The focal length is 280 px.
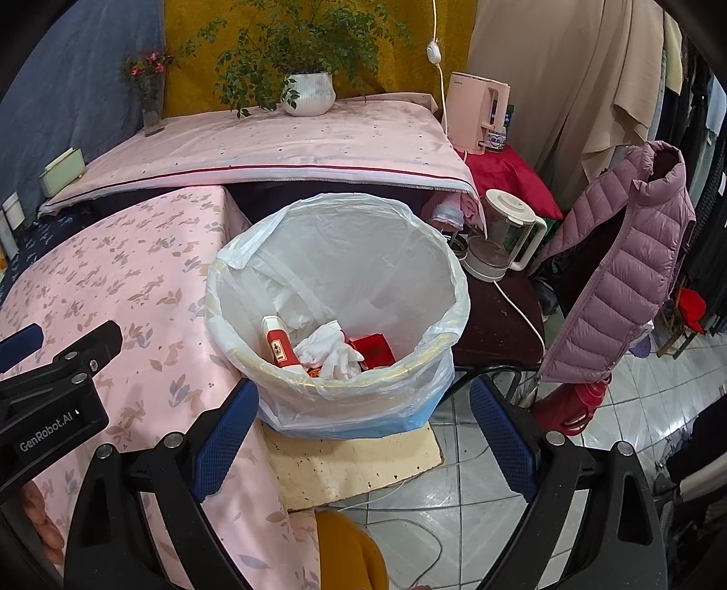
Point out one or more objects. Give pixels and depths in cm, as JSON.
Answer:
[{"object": "bin", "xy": [336, 291], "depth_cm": 43.4}]

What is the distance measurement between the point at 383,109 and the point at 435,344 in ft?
2.826

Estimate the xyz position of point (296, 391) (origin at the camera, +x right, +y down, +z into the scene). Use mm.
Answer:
(-47, 59, 182)

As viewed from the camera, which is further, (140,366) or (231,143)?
(231,143)

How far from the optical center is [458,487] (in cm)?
74.1

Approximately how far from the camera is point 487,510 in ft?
2.231

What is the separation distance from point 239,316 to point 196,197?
0.276m

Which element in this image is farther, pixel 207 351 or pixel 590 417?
pixel 590 417

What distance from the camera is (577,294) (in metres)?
0.575

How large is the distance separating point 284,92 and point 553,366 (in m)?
1.019

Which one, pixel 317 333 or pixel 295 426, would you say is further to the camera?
pixel 317 333

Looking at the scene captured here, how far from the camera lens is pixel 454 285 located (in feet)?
0.811

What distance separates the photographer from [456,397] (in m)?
0.944

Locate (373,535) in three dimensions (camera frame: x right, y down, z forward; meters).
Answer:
(0.025, 0.691, 0.633)

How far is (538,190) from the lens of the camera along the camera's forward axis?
0.653 metres

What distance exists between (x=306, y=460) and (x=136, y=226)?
1.518 feet

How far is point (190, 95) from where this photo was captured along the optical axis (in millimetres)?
792

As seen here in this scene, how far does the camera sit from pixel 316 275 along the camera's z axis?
40.3cm
